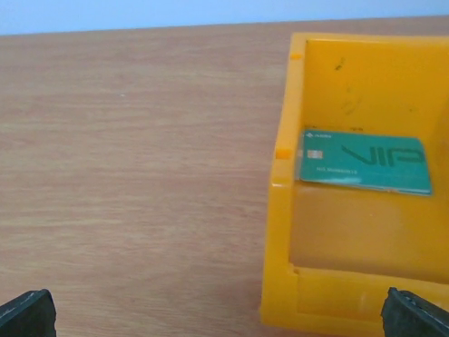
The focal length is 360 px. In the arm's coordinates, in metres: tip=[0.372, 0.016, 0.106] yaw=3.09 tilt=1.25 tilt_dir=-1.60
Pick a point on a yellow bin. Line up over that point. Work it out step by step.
Yellow bin: pixel (343, 243)
Where the gripper would land: below the image
Offset right in the image ≈ 0.071 m
Offset up in the image ≈ 0.086 m
Image right, in the arm's axes = (cos(yaw), sin(yaw)) = (cos(3.09), sin(3.09)) = (-0.999, 0.052)
Image up, in the arm's axes = (-sin(yaw), cos(yaw)) = (-0.052, -0.999)
Move = offset right × image right + offset up × image up = 0.071 × (-0.999, 0.052) + 0.086 × (-0.052, -0.999) = (-0.075, -0.082) m
Target = tip + move = (0.372, 0.016) + (-0.075, -0.082) = (0.297, -0.066) m
Length of the move = √((-0.075)² + (-0.082)²) = 0.111 m
Lined up before moving (within 0.02 m)? 0.111 ≥ 0.02, so no
